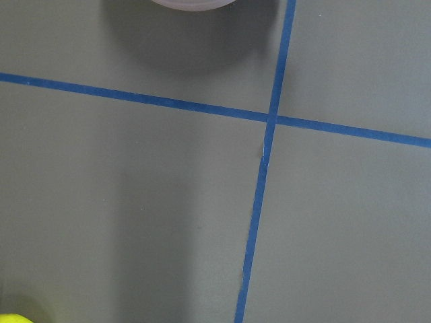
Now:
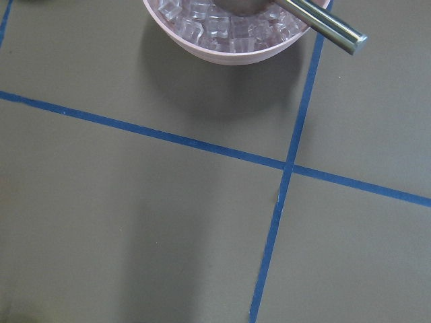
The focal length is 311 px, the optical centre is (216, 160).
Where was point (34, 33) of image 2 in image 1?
out of view
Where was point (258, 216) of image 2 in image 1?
[244, 172]
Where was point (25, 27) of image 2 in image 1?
out of view
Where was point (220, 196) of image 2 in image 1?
[203, 155]
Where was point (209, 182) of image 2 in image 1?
[190, 142]
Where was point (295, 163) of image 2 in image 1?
[278, 113]
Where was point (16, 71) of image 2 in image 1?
out of view
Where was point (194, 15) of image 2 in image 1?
out of view
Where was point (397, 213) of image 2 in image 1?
[388, 156]
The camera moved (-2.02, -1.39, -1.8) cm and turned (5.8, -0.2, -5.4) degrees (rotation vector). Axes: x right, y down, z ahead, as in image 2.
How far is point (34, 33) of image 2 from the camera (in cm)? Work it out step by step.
Same point in image 1: out of view, so can't triangulate
Estimated depth ~ 40.4 cm
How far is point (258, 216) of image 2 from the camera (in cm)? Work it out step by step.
Same point in image 1: (244, 172)
Lens distortion: small
With the camera's turn undone = (244, 172) rotated by (-5.8, 0.2, 5.4) degrees = (243, 206)
Parallax in x = 243 - 258 = -15 px
Pixels from centre = 243 - 216 = 27 px
Depth = (focal length * move right - pixels from centre * move ahead) / parallax = (311 * (-2.02) - 27 * (-1.8)) / (-15) = (-628.22 - (-48.6)) / (-15) = -579.62 / (-15) = 38.6 cm
